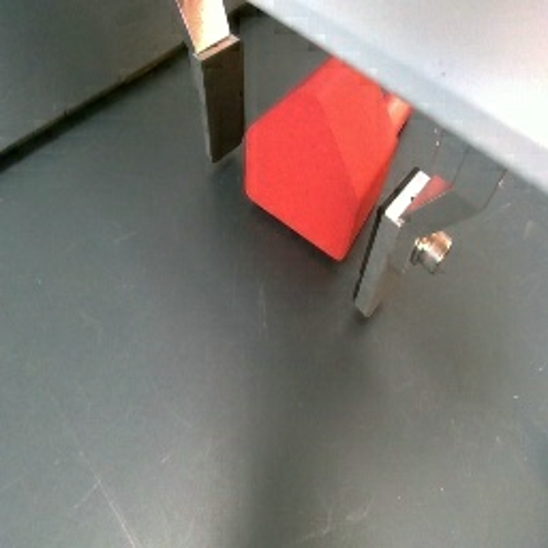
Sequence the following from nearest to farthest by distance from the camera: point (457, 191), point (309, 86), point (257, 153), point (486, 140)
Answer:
point (486, 140) → point (457, 191) → point (309, 86) → point (257, 153)

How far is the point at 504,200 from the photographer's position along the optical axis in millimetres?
170

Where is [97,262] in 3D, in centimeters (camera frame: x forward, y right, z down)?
(14.6, -7.4, -0.5)

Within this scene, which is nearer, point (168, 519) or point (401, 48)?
point (401, 48)

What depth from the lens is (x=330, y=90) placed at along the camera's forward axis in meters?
0.118

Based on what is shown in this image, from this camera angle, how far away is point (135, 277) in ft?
0.469

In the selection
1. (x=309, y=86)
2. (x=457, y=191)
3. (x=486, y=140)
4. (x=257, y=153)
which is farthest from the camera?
(x=257, y=153)

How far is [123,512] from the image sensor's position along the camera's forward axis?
0.104 metres

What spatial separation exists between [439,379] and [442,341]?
0.043 ft

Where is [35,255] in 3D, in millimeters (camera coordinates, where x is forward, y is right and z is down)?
(146, -102, -7)

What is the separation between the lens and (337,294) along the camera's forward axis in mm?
142

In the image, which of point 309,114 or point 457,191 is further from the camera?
point 309,114

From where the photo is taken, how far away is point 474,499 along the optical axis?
10.8 cm

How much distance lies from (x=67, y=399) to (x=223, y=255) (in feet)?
0.237

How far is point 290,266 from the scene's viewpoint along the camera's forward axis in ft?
0.485

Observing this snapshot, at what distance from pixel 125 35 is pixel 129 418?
0.540 ft

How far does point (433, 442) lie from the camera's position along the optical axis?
11.6 cm

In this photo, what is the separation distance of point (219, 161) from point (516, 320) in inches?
5.80

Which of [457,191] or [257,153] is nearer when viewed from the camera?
[457,191]

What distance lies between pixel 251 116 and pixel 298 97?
8.2 cm

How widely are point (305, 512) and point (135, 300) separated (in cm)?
8.8

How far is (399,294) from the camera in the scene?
14.3 centimetres

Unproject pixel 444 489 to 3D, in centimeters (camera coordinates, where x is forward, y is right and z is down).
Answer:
(10.9, 5.8, 5.3)
